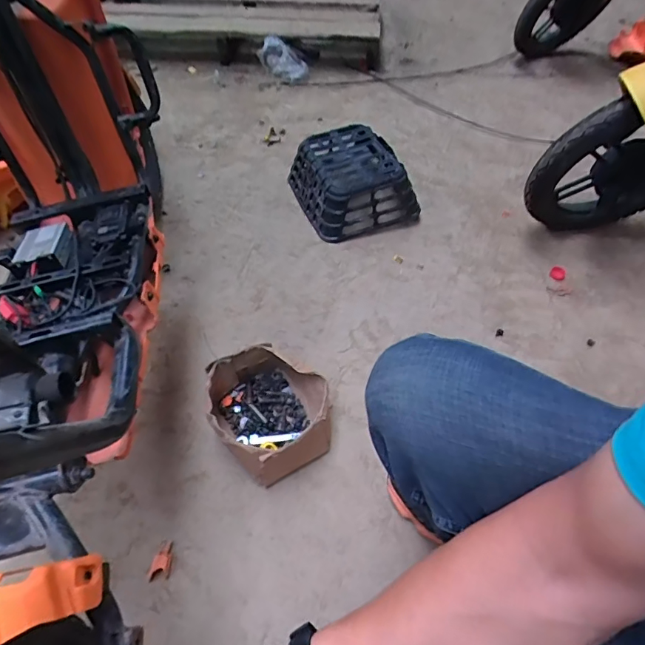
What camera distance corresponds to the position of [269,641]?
0.585 metres

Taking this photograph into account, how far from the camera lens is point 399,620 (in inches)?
12.39

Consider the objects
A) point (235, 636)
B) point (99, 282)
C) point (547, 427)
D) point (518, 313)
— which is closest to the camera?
point (547, 427)

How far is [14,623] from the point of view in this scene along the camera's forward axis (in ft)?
1.134

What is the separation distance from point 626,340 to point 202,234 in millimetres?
956

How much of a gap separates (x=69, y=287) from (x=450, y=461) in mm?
579

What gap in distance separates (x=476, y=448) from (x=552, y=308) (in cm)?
76.9

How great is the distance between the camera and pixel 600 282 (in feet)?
3.330

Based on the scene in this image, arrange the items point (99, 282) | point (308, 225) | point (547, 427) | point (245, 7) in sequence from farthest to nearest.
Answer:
point (245, 7)
point (308, 225)
point (99, 282)
point (547, 427)

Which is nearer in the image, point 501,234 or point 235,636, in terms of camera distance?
point 235,636

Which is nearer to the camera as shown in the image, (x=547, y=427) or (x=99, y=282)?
(x=547, y=427)

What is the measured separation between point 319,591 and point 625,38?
2.383m

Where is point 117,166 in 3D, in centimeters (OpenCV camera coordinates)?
(-38.5, -29.5, 86.3)

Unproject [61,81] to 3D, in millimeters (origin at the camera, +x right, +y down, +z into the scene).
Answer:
(-439, -404, 769)

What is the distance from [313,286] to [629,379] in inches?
25.40

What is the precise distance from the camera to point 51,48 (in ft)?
2.389

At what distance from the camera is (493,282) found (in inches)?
39.76

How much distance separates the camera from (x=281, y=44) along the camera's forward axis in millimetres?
1634

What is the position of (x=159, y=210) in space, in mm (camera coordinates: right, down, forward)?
(-417, -286, 1170)

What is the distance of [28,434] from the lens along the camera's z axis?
0.337 metres

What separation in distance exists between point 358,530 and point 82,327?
18.98 inches

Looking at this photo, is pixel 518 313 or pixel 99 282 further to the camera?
pixel 518 313

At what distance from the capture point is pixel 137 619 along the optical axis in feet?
1.945
